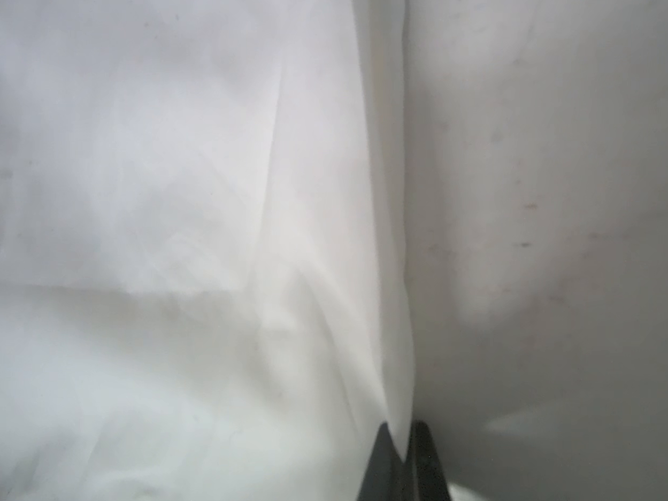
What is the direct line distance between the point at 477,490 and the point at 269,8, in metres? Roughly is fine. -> 0.13 metres
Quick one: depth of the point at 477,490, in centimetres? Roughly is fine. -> 9 centimetres
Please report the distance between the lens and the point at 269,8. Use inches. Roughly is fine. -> 4 inches
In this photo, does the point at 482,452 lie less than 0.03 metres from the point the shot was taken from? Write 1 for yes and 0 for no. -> 0
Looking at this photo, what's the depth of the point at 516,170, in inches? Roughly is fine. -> 3 inches
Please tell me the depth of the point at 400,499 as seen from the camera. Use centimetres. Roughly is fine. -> 7 centimetres
